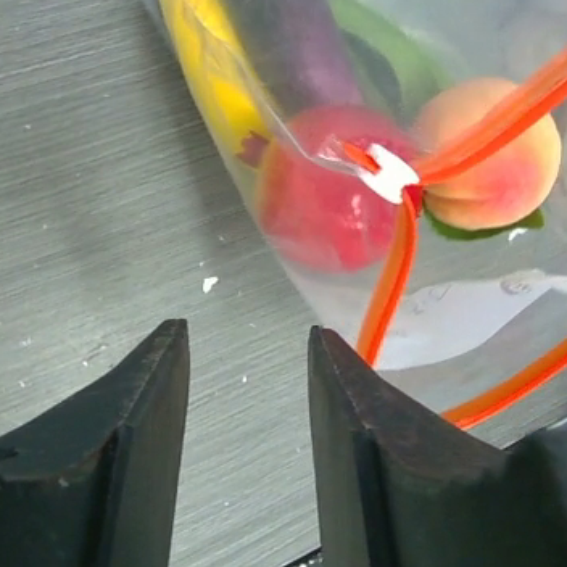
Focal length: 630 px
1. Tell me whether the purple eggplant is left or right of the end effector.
right
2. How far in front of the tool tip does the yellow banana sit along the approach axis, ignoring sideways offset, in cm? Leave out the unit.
17.7
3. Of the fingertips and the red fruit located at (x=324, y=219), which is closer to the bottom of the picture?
the fingertips
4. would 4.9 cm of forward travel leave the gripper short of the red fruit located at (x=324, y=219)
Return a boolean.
true
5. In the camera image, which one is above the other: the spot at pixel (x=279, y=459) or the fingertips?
the fingertips
